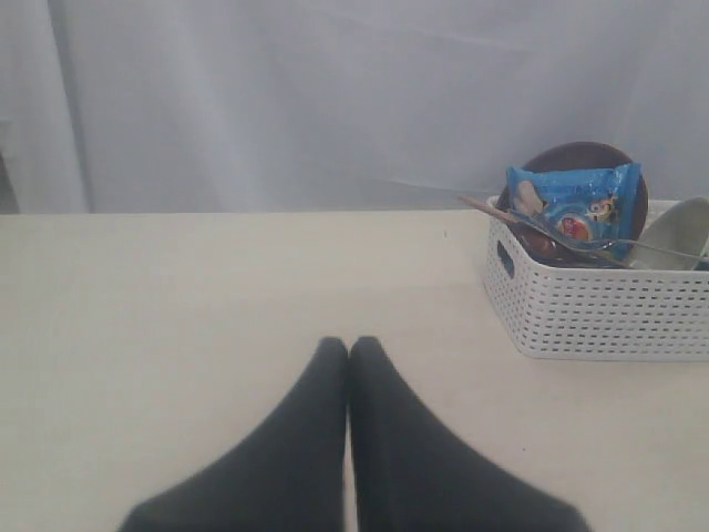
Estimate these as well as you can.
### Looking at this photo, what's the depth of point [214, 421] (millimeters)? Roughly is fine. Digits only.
383

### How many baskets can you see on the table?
One basket

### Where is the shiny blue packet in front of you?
The blue packet is in the white basket, in front of a dark round object.

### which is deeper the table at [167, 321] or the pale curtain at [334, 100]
pale curtain

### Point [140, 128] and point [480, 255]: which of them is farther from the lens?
point [140, 128]

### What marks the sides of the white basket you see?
Rows of small holes

